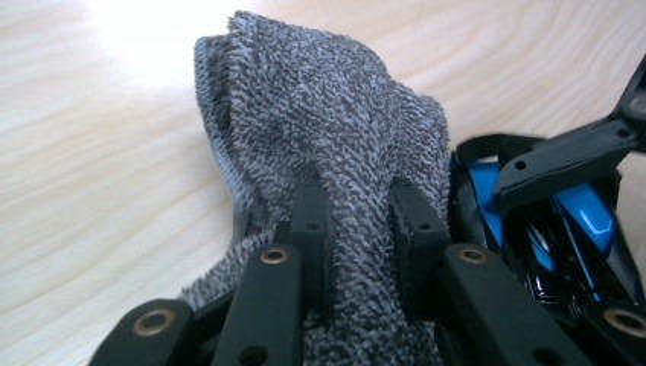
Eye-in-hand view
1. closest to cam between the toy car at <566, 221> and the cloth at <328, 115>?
cloth
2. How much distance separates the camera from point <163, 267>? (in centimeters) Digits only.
11.2
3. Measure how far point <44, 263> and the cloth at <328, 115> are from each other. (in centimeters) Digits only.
10.3
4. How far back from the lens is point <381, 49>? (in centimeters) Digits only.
19.5
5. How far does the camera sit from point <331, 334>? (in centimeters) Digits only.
7.1
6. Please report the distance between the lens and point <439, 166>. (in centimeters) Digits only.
10.5
